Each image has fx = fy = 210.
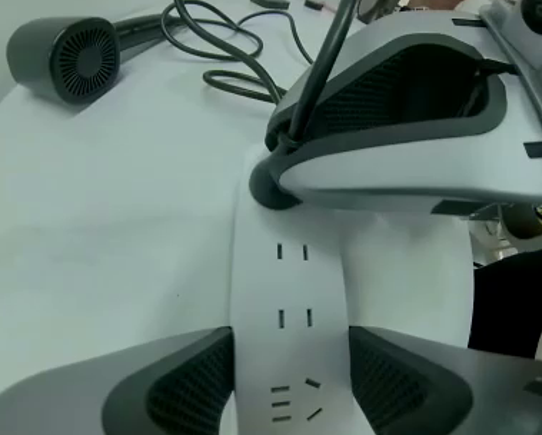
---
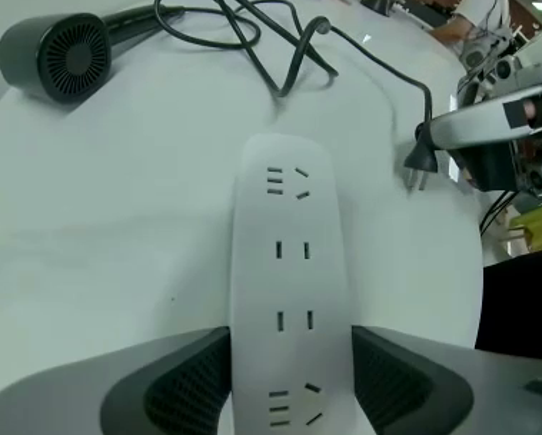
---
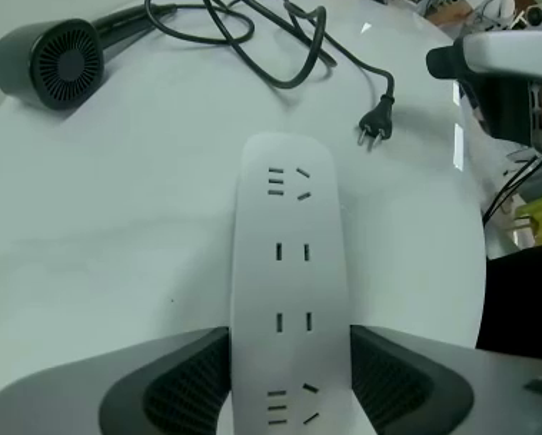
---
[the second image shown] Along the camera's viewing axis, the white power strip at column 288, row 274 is 91mm out.
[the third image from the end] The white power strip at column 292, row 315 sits 89mm from the camera.
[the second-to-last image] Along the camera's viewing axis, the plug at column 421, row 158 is 142mm out.
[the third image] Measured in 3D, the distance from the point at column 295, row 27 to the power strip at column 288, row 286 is 296mm.
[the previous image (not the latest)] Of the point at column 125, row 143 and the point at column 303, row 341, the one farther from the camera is the point at column 125, row 143.
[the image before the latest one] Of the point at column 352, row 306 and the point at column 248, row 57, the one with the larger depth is the point at column 248, row 57.
